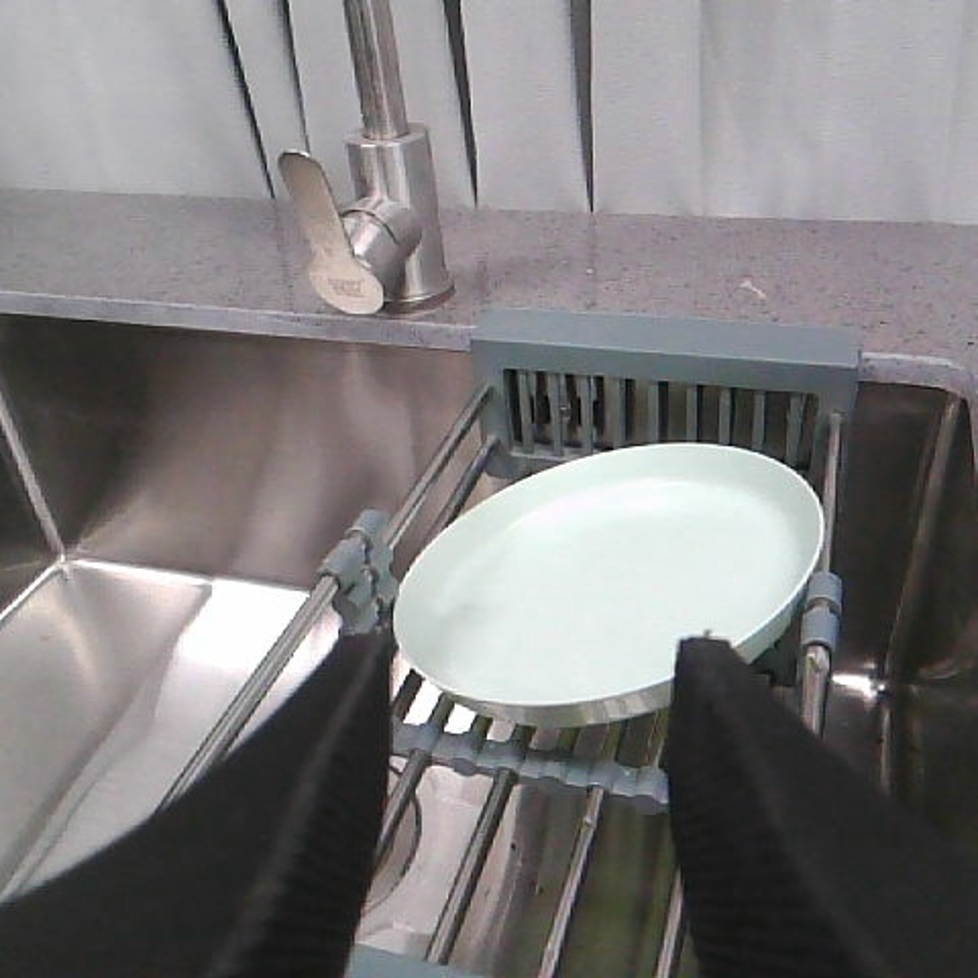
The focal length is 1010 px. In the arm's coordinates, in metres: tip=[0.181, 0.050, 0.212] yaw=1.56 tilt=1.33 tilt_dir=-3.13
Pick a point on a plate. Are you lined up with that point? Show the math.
Plate: pixel (610, 581)
Spot straight below the gripper: below the image
Gap right in the image ~ 0.020 m
Gap up in the image ~ 0.248 m
Image right, in the arm's axes = (cos(yaw), sin(yaw)) = (cos(1.56), sin(1.56)) = (0.011, 1.000)
Image up, in the arm's axes = (-sin(yaw), cos(yaw)) = (-1.000, 0.011)
Move = gap right * image right + gap up * image up = 0.020 * (0.011, 1.000) + 0.248 * (-1.000, 0.011) = (-0.248, 0.023) m
New position = tip + move = (0.181, 0.050) + (-0.248, 0.023) = (-0.067, 0.073) m
Distance to move = sqrt((-0.248)**2 + 0.023**2) = 0.249 m
Lined up (within 0.02 m)? 0.249 >= 0.02, so no
